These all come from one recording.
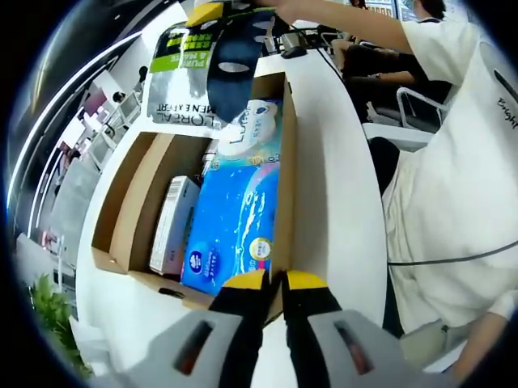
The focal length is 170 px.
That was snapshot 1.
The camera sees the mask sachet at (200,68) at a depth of 0.097 m.
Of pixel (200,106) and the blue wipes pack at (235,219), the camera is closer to pixel (200,106).
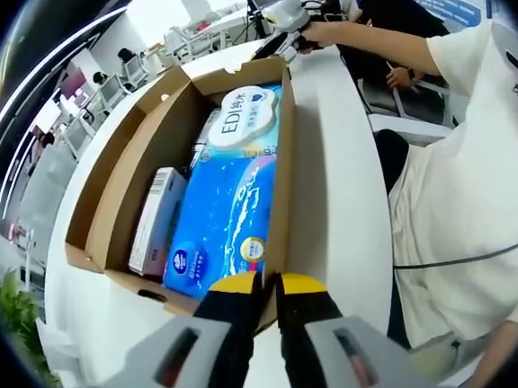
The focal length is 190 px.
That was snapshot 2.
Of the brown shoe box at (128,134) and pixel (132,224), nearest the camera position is pixel (132,224).
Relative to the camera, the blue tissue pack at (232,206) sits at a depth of 0.153 m.
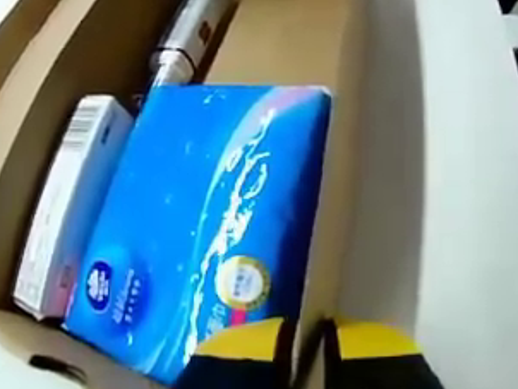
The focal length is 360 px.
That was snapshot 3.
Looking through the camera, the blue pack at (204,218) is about 0.141 m away.
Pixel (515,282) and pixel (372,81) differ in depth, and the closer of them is pixel (515,282).
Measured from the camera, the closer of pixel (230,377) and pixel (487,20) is pixel (230,377).
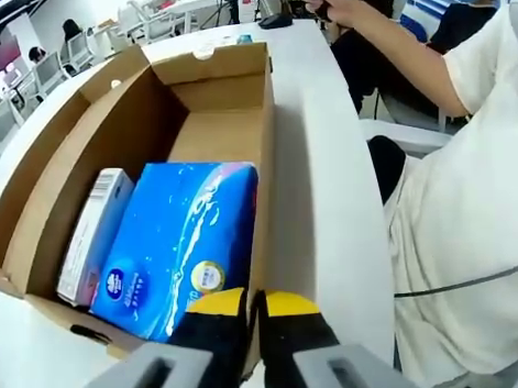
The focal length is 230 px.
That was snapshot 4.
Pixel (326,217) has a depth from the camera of 0.202 m.
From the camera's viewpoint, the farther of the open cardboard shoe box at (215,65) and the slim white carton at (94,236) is the open cardboard shoe box.
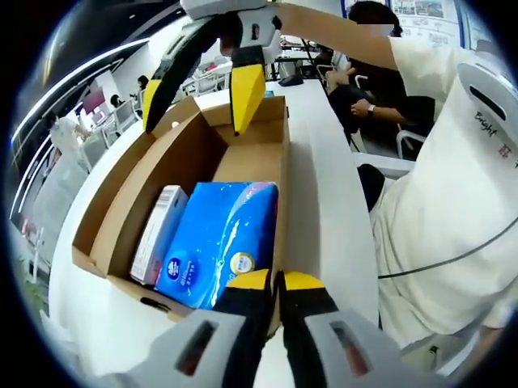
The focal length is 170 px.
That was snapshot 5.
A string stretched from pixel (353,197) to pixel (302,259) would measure 0.112 m.
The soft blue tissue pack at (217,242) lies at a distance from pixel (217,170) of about 0.177 m.
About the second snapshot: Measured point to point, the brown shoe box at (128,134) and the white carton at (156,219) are 0.239 m apart.
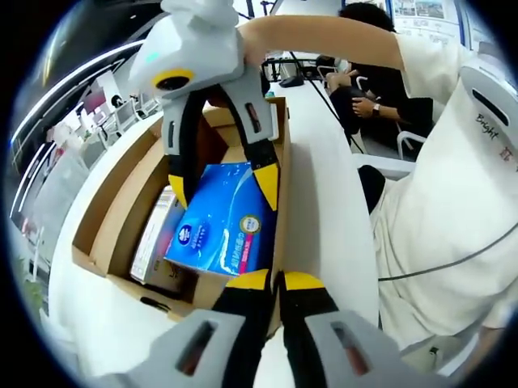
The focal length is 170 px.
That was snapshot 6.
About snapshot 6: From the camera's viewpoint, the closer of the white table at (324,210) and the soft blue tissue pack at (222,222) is the soft blue tissue pack.
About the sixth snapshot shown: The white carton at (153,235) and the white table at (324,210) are 0.204 m apart.
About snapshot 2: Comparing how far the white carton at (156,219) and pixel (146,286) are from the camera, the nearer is pixel (146,286).
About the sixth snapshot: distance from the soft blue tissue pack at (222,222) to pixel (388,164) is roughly 0.409 m
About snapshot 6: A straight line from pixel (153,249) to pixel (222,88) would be 0.164 m long.
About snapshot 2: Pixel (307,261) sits 0.172 m from the camera.
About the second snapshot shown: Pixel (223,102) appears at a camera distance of 0.223 m.
